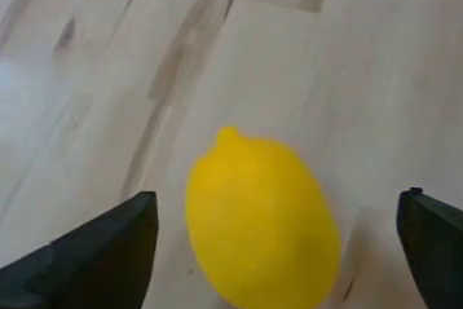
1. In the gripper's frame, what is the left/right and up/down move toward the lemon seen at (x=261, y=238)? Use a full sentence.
Depth aside, aligning with the lemon seen at (x=261, y=238) needs a move of 0.4 cm to the left and 1.9 cm down.
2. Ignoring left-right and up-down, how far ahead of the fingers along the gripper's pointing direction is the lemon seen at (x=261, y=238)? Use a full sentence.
Only counting the approach direction, the lemon seen at (x=261, y=238) is forward of the fingertip plane by 1.4 cm.
